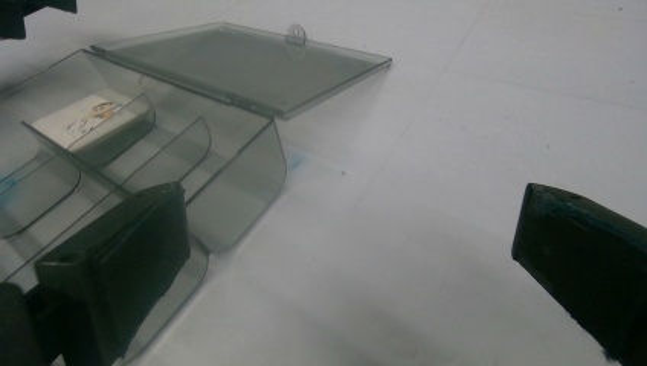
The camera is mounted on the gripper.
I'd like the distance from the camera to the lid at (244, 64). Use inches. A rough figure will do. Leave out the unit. 11
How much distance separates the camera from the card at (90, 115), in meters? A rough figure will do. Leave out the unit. 0.23
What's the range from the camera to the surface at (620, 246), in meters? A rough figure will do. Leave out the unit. 0.06
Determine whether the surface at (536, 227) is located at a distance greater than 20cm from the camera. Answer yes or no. no
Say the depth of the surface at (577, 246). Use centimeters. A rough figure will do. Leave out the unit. 7
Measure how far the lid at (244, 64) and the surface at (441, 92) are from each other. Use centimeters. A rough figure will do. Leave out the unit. 16
